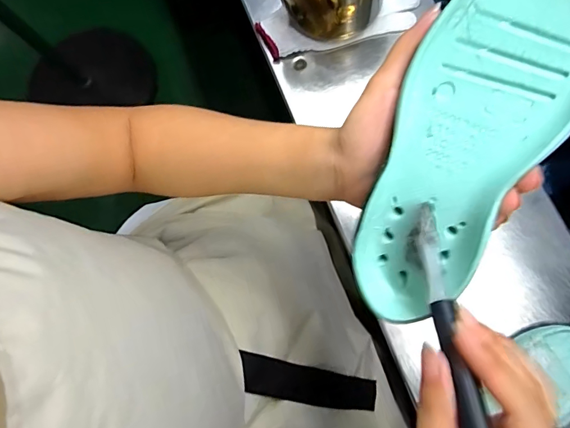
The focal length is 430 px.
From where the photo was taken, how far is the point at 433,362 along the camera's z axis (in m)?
0.212

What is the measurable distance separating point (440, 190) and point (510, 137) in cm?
4.7

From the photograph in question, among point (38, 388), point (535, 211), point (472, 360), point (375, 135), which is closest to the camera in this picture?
point (38, 388)

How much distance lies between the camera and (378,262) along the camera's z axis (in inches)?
10.86

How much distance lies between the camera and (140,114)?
0.341 metres

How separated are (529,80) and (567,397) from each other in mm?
377

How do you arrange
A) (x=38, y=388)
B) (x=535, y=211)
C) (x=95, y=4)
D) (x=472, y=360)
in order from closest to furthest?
(x=38, y=388)
(x=472, y=360)
(x=535, y=211)
(x=95, y=4)

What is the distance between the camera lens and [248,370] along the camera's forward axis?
380mm

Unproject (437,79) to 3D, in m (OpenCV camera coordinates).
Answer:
(0.085, -0.075, 0.232)

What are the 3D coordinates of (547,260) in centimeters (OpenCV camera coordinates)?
(29.5, 5.1, 48.3)

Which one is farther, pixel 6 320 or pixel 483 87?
pixel 483 87

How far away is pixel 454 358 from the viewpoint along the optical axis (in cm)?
21.0

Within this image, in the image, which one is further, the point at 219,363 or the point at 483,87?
the point at 219,363

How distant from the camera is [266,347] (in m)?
0.396

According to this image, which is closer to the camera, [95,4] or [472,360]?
[472,360]

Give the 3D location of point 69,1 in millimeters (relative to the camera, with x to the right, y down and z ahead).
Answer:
(-716, -708, 1402)

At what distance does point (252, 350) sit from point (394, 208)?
0.648ft

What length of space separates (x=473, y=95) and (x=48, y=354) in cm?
23.1

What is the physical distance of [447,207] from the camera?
247 mm

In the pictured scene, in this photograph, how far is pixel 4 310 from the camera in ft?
0.534

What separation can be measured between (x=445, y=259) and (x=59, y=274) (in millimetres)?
205

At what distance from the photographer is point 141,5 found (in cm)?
138.5

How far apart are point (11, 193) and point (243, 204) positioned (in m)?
0.323
